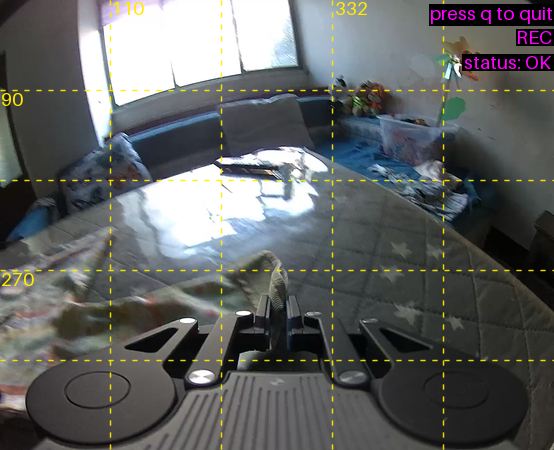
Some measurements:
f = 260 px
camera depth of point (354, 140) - 172.1 centimeters
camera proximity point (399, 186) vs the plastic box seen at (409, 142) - point (399, 186)
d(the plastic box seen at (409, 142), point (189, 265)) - 131.8 centimeters
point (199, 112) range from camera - 192.6 centimeters
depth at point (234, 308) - 20.6 centimeters
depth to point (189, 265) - 26.7 centimeters
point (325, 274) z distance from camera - 22.8 centimeters
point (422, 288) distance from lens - 19.3 centimeters
